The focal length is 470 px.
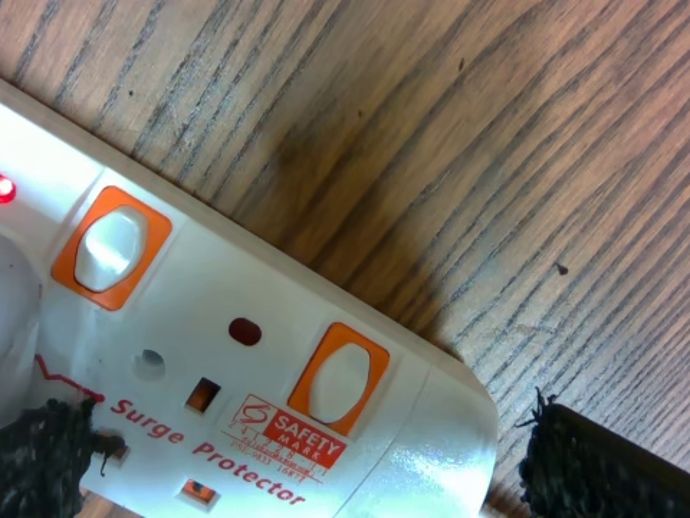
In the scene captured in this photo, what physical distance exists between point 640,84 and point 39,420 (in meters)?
0.14

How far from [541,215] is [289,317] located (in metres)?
0.07

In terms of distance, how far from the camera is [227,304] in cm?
9.7

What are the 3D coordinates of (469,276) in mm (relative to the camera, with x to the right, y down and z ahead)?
(32, 5, 123)

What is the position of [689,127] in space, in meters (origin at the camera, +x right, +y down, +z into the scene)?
(0.083, -0.032, 0.119)

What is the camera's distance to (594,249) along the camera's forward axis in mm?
125

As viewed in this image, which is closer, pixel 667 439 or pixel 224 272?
pixel 224 272

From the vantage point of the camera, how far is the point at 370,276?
0.394 ft

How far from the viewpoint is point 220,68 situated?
0.10 meters

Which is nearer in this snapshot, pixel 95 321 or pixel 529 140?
pixel 95 321

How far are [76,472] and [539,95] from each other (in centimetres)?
13.0

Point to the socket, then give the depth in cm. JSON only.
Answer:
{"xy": [258, 389], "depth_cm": 9.9}

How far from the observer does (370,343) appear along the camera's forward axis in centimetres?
10.4

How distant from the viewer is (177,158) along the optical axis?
10.8 cm

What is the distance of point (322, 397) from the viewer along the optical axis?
10.2cm

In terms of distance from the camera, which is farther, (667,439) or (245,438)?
(667,439)

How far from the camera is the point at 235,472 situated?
102mm
